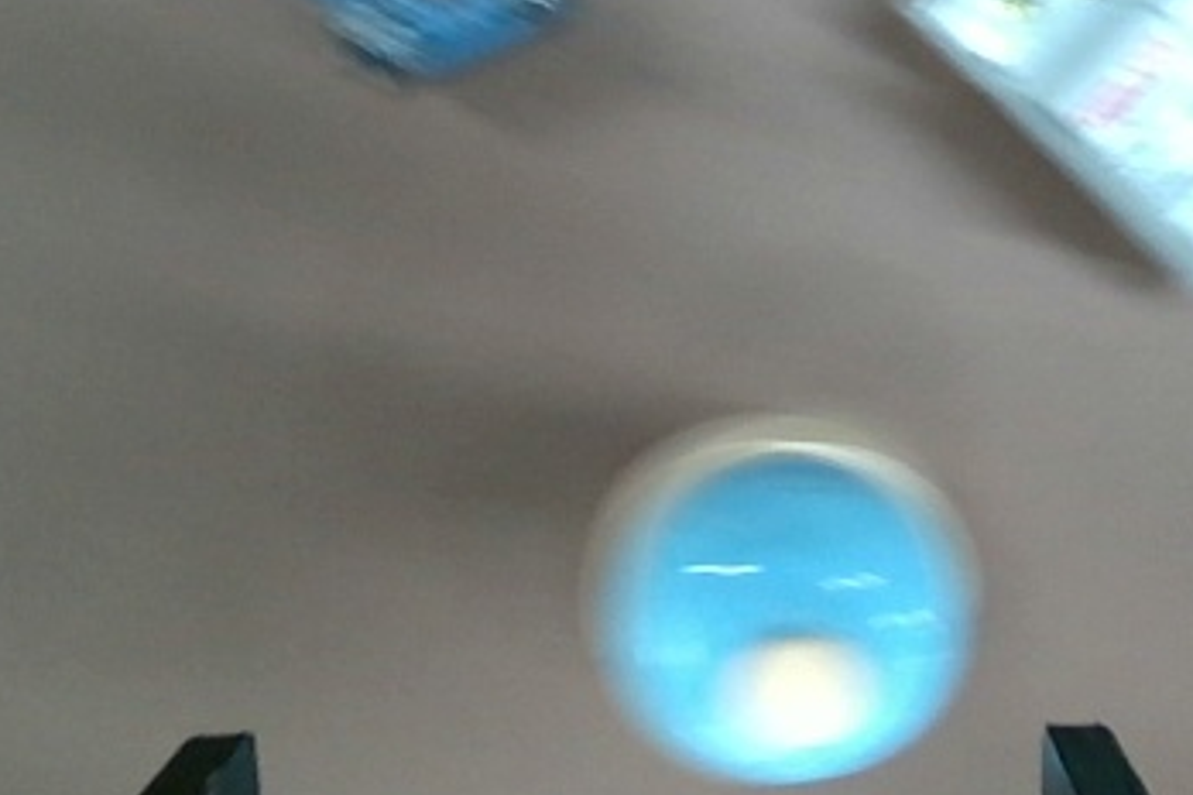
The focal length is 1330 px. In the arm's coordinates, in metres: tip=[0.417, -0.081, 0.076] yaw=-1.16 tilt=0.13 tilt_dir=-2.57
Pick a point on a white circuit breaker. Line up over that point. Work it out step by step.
White circuit breaker: pixel (1167, 42)
Where the gripper would land: (660, 561)
Gap right in the image ≈ 0.065 m
Gap up in the image ≈ 0.084 m
Image right, in the arm's axes = (cos(yaw), sin(yaw)) = (cos(-1.16), sin(-1.16)) = (0.399, -0.917)
Image up, in the arm's axes = (-sin(yaw), cos(yaw)) = (0.917, 0.399)
Move = gap right · image right + gap up · image up = 0.065 · (0.399, -0.917) + 0.084 · (0.917, 0.399) = (0.103, -0.026) m
Target = tip + move = (0.417, -0.081) + (0.103, -0.026) = (0.520, -0.107) m
Length of the move = √(0.103² + (-0.026)²) = 0.106 m
Lined up already (within 0.02 m)? 0.106 ≥ 0.02, so no
